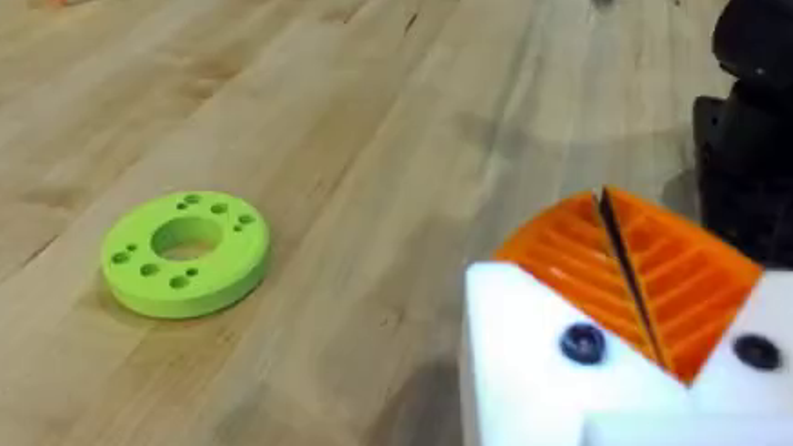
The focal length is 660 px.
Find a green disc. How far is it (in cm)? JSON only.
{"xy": [184, 248], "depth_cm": 38.4}
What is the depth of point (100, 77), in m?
0.534
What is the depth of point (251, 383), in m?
0.322
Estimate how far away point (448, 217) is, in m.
0.433
